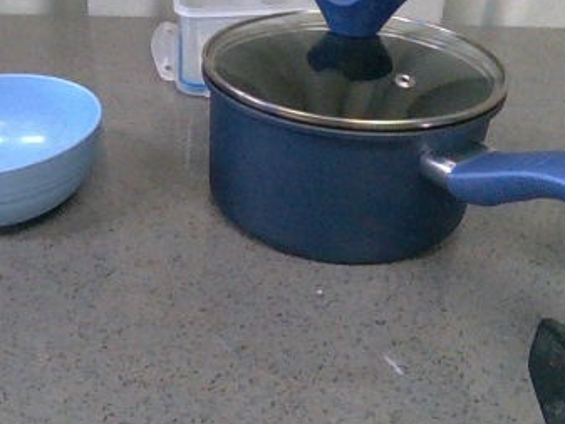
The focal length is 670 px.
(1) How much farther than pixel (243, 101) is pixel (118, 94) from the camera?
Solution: 21 cm
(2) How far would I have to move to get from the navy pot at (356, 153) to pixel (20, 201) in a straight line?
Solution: 18 cm
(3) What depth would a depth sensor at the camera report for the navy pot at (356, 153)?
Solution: 33 cm
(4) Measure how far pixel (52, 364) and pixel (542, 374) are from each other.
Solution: 24 cm
